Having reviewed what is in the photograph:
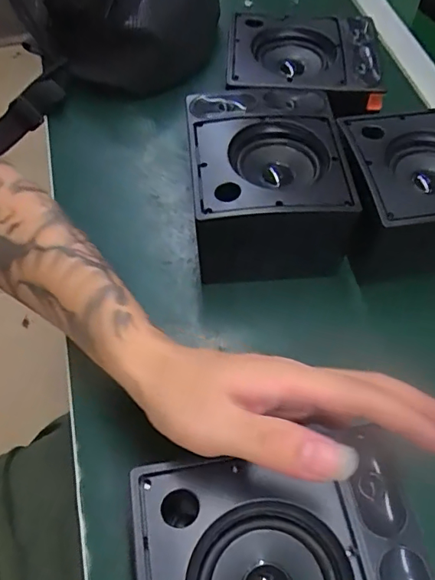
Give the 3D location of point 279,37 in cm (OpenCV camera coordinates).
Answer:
(5.9, -23.6, 48.7)

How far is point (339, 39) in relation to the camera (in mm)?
473

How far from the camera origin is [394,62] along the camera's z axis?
1.922 feet

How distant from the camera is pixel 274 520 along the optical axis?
0.827 feet

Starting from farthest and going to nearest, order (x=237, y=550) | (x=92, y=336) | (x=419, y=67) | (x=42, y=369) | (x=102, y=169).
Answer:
(x=42, y=369) > (x=419, y=67) > (x=102, y=169) > (x=92, y=336) > (x=237, y=550)

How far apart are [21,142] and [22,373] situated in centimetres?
83.1

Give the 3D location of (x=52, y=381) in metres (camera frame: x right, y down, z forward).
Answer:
(-0.404, 0.226, 1.249)

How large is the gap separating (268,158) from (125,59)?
24.2cm

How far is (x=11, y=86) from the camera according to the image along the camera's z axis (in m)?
1.699

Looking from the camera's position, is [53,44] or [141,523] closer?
[141,523]

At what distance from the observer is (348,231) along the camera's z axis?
0.373 meters

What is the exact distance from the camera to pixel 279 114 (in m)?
0.417

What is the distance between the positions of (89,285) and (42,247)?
4.5cm

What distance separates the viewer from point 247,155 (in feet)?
1.352

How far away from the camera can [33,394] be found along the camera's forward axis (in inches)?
48.94

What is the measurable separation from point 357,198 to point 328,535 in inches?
8.88

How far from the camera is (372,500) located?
24.8 cm

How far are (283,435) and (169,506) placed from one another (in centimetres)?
7.6

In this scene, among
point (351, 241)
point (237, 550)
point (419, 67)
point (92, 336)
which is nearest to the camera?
point (237, 550)

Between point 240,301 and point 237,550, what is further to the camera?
point 240,301

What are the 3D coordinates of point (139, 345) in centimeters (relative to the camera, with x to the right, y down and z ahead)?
(-4.3, 3.2, 28.5)

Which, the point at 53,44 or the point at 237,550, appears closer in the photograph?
the point at 237,550

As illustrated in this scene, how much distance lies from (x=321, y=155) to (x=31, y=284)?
239 millimetres
